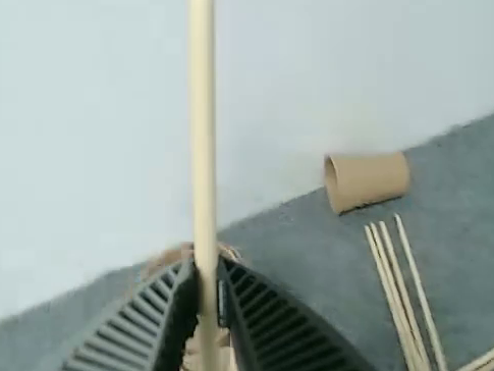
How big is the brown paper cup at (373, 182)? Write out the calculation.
Actual size ≈ 8.7 cm
Edge pixels: (325, 184), (409, 182)
Size in pixels = sqrt((409 - 325)^2 + (184 - 182)^2) = 84 px
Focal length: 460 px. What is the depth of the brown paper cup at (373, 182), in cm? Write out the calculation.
Depth = focal length * actual size / size in pixels = 460 * 8.7 / 84 = 47.6 cm
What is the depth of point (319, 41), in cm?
48.6
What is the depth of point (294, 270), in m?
0.45
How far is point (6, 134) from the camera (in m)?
0.46
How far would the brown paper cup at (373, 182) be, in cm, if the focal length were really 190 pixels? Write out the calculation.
Depth = focal length * actual size / size in pixels = 190 * 8.7 / 84 = 19.7 cm
